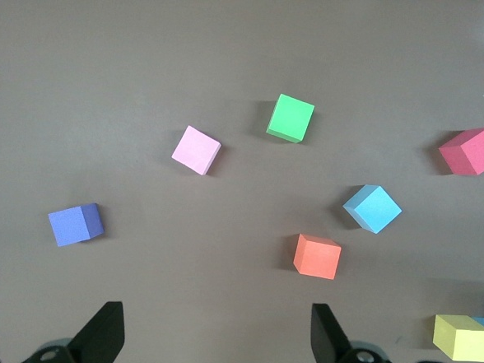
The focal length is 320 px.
> If I add a logo on one half, which half makes it overlap the orange block near column 318, row 254, right or left?
A. right B. left
A
> If the purple block near column 197, row 150 had been mistakenly moved to exactly where the orange block near column 318, row 254 is, which way would it need to go back in the image, right or left?
A. left B. right
A
> Of the purple block near column 197, row 150 or the green block near column 292, row 113, which would a left-moving sweep hit last?
A. the purple block B. the green block
A
